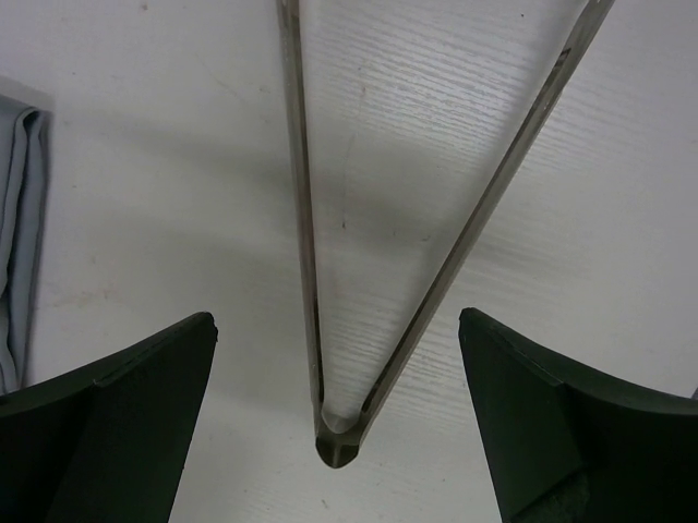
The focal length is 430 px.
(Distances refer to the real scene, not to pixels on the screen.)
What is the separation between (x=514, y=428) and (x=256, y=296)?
0.137 m

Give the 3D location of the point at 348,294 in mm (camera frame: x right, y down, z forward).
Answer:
(-1, 14, 200)

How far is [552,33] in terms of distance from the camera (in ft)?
0.530

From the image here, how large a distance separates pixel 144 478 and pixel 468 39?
0.586 ft

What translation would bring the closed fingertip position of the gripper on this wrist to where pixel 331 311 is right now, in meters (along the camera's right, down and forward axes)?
(-0.004, 0.003, 0.054)

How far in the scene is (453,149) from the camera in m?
0.177

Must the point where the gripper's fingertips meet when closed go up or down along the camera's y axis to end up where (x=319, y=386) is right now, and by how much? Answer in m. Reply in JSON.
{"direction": "down", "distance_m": 0.041}

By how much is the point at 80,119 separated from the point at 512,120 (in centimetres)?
18.8

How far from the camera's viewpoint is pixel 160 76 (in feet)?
0.601

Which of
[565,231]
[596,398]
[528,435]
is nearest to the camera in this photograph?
[596,398]

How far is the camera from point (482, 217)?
0.183m

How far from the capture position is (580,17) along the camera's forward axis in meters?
0.159

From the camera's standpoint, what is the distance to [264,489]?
0.237 m

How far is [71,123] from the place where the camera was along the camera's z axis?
193mm

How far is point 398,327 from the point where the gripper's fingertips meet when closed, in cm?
6.0

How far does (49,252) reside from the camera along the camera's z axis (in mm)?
212

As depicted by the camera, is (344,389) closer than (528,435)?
No

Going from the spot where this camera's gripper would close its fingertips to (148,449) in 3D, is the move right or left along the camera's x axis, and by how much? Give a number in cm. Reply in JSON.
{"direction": "left", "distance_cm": 4.3}

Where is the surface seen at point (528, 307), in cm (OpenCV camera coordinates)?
(7.9, 1.9, 19.2)

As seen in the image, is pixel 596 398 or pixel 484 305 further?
pixel 484 305

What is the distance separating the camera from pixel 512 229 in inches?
7.21

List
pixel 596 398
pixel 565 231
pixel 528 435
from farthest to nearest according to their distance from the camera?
pixel 565 231, pixel 528 435, pixel 596 398

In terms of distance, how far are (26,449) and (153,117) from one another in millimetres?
159

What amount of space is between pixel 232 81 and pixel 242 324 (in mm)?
111

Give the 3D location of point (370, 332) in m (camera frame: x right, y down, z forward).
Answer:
(0.009, 0.032, 0.204)

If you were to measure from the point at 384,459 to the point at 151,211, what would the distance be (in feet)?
0.554

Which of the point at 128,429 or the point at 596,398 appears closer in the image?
the point at 596,398
